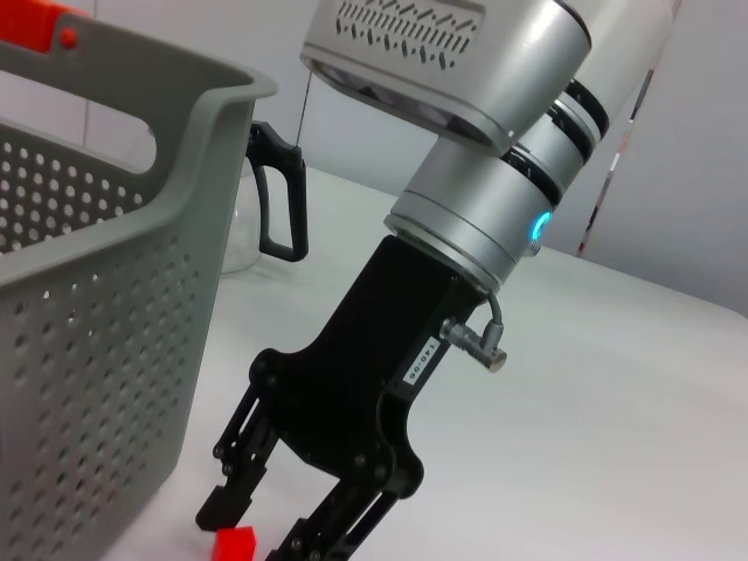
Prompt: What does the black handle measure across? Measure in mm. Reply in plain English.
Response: The black handle: about 40 mm.

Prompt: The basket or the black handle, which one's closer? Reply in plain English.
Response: Pretty sure it's the basket.

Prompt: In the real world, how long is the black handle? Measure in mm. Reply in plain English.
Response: Somewhere around 108 mm.

